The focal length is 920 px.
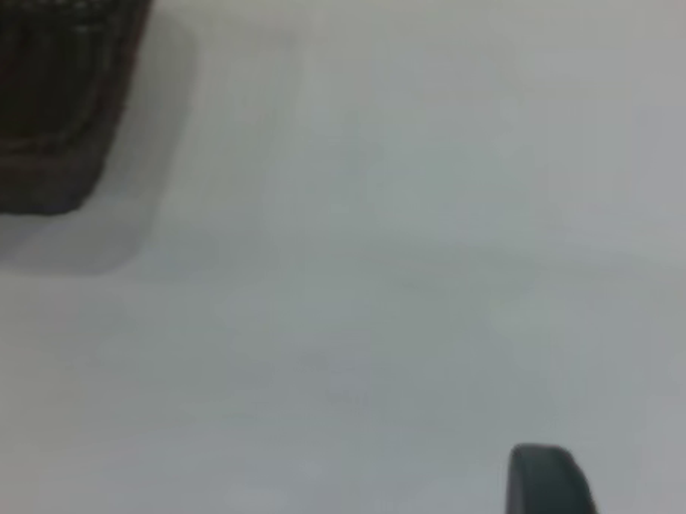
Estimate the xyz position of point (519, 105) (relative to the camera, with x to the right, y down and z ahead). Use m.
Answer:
(0.108, -0.094, 0.572)

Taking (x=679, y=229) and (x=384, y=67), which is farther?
(x=384, y=67)

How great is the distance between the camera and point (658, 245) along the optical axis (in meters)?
0.520

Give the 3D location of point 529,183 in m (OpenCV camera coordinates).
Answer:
(0.109, -0.043, 0.540)

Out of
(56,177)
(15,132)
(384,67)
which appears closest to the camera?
(56,177)

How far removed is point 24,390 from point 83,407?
3.1 centimetres

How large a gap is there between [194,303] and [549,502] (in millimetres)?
396

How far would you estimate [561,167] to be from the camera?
547 mm

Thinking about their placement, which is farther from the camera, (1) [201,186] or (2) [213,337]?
(1) [201,186]

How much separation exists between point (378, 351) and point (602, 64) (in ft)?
0.831

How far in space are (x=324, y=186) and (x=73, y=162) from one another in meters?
0.160

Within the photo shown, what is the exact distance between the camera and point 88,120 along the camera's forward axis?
42.5 cm

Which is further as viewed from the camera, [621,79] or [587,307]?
[621,79]

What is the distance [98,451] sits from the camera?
0.442 m

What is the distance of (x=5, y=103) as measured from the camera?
0.538 m

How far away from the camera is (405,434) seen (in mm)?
453

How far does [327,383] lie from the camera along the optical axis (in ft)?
1.530

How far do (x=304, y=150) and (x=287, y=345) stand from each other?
13.0cm

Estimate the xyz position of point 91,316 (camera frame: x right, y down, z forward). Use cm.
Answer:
(-13.2, 3.1, 48.1)

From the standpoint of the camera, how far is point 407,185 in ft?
1.757

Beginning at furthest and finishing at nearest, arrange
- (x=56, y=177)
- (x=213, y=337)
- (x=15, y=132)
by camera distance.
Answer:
(x=15, y=132)
(x=213, y=337)
(x=56, y=177)

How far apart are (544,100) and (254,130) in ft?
0.591

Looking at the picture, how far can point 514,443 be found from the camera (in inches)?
17.84
